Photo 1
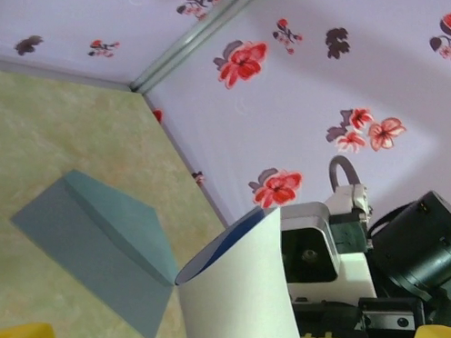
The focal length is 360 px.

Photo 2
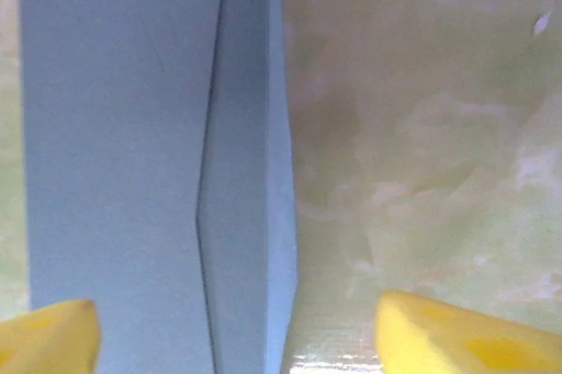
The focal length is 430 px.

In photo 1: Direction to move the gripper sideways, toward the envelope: left.
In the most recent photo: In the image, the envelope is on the left.
